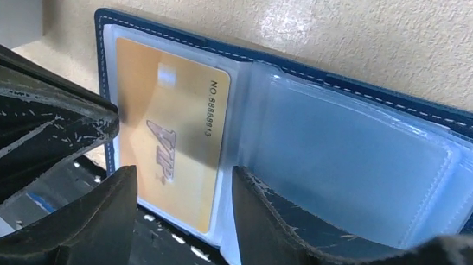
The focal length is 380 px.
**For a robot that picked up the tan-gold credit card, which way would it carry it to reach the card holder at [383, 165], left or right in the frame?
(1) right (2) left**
(1) right

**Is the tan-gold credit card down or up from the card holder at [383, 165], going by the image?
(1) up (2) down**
(1) up

